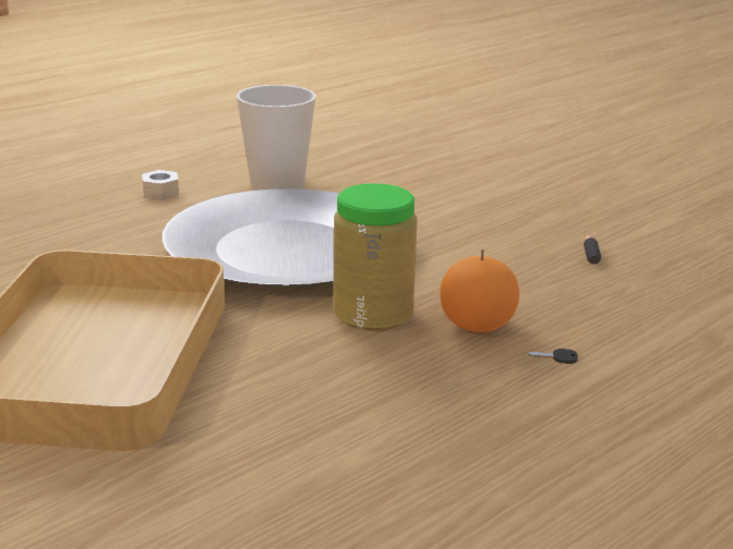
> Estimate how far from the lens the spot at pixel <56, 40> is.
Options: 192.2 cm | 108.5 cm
192.2 cm
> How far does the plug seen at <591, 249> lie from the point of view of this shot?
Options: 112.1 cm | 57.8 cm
112.1 cm
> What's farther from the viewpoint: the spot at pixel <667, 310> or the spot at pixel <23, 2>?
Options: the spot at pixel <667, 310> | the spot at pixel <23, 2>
the spot at pixel <23, 2>
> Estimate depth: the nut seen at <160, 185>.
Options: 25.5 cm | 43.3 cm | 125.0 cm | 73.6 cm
125.0 cm
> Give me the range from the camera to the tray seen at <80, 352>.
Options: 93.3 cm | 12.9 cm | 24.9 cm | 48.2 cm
93.3 cm
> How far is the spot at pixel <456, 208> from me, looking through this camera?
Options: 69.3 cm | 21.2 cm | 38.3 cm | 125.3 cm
125.3 cm
